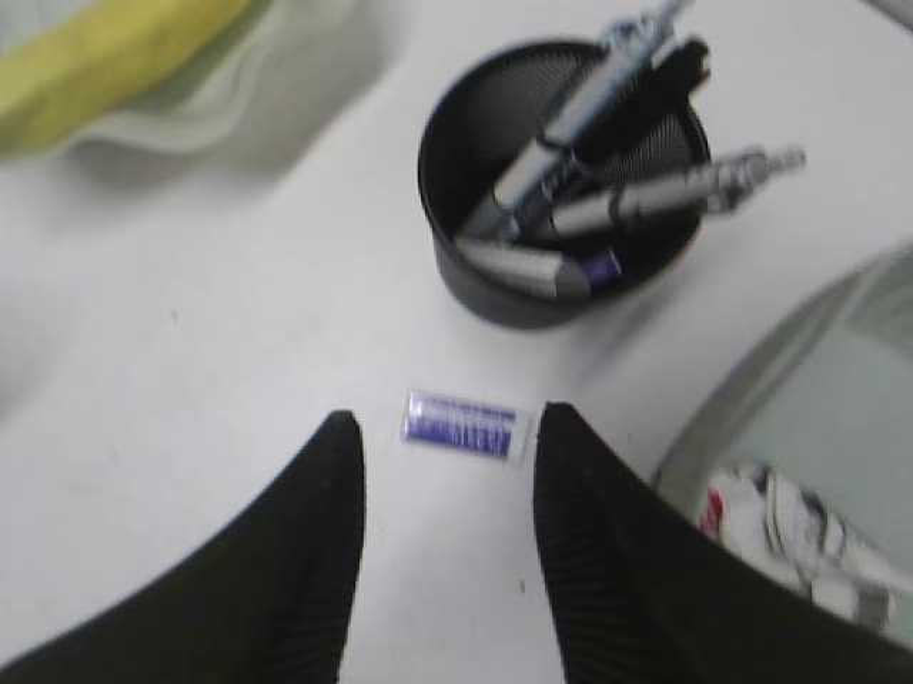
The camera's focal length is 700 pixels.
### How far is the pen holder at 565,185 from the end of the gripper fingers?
12.3 cm.

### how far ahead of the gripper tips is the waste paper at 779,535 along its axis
8.9 cm.

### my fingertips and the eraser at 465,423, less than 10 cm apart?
No.

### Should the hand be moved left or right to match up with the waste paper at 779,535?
Right.

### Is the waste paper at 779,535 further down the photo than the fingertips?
Yes.

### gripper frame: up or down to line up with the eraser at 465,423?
Down.

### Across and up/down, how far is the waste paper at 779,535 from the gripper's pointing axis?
11.5 cm right, then 9.8 cm down.

